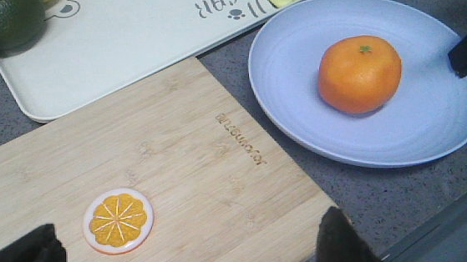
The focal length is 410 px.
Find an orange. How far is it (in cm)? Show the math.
Position in the image: (360, 72)
Edge pixels: (360, 36), (360, 113)
Size in the image = 113 - 36 = 77 px
Real size: about 7.0 cm
Depth = focal length * real size / size in the image = 410 * 7.0 / 77 = 37.3 cm
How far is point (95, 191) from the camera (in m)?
0.349
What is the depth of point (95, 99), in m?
0.407
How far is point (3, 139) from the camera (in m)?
0.402
